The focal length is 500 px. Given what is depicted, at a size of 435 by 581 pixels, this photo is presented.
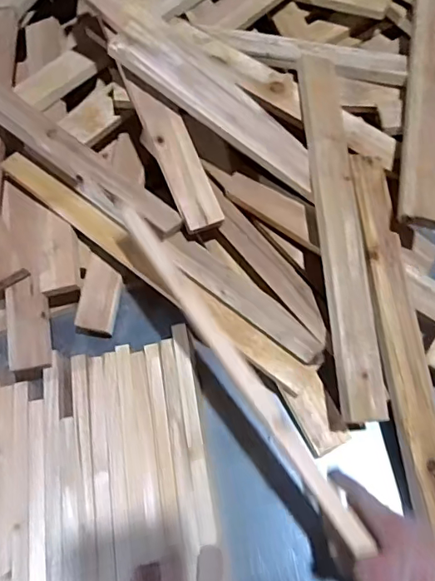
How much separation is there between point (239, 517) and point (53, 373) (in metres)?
0.297

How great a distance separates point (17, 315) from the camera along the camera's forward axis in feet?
2.195

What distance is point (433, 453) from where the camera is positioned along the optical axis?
0.559 meters

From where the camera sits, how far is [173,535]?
54.7cm

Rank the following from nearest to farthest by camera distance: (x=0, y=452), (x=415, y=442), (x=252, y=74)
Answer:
1. (x=415, y=442)
2. (x=0, y=452)
3. (x=252, y=74)

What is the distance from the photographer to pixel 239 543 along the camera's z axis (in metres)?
0.587

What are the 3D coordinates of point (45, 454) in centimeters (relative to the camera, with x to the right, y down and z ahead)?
(-20.8, 19.9, 61.3)

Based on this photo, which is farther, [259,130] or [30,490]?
[259,130]

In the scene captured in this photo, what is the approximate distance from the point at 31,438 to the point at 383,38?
0.847 meters

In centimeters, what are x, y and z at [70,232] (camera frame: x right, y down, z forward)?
(-20.4, -8.0, 70.2)

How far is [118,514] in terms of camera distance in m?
0.569

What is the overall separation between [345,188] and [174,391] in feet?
1.121

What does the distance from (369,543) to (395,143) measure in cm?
52.4

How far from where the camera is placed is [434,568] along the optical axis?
0.405 m

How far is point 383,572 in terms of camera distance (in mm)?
423

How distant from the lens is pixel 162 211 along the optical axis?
0.663 m

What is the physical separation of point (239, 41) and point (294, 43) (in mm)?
89

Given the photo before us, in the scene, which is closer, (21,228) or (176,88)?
(176,88)

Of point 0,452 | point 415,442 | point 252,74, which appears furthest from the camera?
point 252,74

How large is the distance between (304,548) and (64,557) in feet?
0.888

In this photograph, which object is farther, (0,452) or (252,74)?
(252,74)

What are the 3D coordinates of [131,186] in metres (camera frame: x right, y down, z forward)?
(-0.113, -0.139, 0.668)

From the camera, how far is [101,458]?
0.600 m
